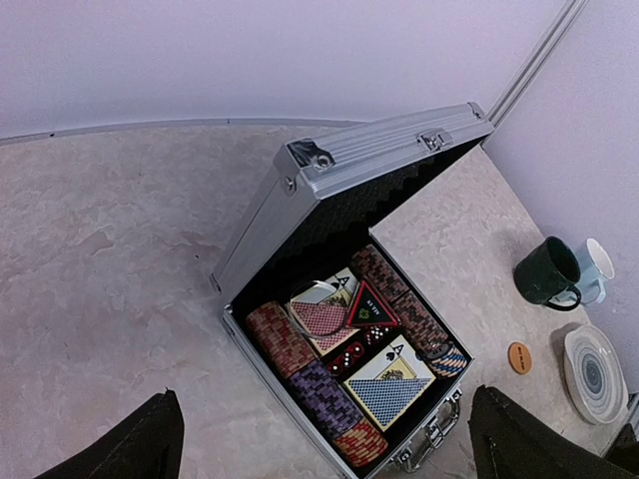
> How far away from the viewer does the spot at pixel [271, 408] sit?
12.0 in
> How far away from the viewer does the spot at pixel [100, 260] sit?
12.9 in
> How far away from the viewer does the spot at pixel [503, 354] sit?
16.9 in
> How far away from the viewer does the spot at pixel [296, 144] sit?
6.1 in
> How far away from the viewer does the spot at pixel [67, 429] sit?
8.9 in
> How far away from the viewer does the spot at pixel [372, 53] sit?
20.4 in
